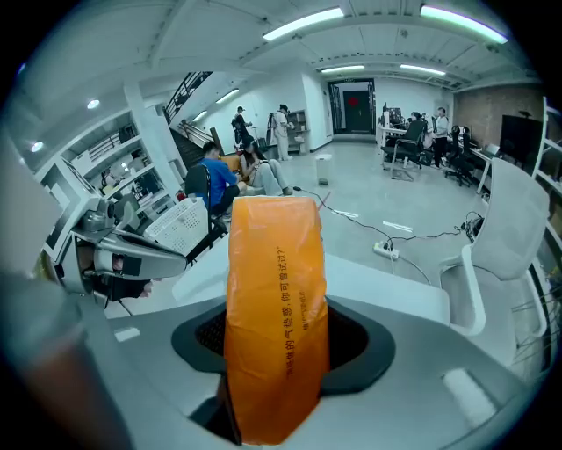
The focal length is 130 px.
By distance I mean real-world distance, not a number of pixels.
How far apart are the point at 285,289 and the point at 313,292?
0.053ft

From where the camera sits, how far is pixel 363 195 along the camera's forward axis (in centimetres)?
148.8

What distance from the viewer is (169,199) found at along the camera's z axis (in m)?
1.512

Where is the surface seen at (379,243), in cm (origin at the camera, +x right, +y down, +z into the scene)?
(77.7, 11.4, 90.1)

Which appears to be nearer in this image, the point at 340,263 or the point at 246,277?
the point at 246,277

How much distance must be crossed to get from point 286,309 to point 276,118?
372.1 centimetres

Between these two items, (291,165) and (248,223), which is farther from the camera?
(291,165)

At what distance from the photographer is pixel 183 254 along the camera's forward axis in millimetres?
642

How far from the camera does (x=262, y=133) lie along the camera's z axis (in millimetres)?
4044

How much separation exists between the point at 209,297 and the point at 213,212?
3.741 ft

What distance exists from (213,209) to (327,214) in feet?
4.009

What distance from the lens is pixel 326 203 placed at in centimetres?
149.4

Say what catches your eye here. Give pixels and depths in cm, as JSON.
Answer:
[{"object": "orange plastic bag", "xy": [273, 263], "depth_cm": 7.6}]

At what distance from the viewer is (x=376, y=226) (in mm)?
1082

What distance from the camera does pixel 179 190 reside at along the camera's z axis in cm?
187.8

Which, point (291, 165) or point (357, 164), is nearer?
point (357, 164)

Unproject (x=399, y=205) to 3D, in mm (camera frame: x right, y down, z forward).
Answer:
(1362, -279, 1220)

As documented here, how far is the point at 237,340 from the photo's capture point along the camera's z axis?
6.5 centimetres
